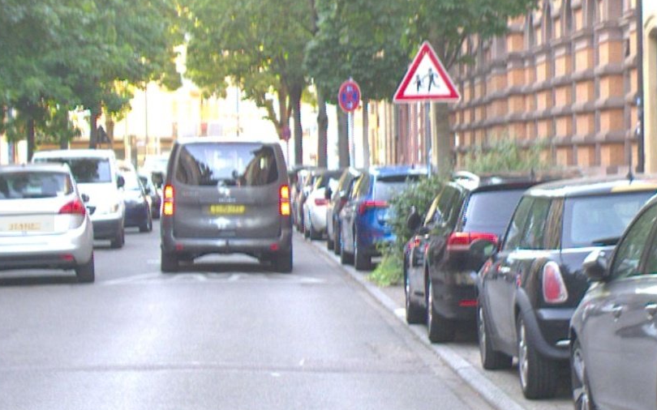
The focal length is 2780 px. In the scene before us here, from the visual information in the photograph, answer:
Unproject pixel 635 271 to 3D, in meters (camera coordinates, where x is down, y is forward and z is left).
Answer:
(0.35, 14.91, -1.65)

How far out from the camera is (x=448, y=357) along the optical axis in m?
22.3

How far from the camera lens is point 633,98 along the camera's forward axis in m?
47.2

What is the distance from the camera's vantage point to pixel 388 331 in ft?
83.1

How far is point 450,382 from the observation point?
20147 mm

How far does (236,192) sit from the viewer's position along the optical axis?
38.1 meters

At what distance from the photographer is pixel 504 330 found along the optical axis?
20965 millimetres

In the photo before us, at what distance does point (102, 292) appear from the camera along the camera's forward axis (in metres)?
32.7

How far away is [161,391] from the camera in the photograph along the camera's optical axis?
61.9ft

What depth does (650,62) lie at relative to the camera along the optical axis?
155 ft
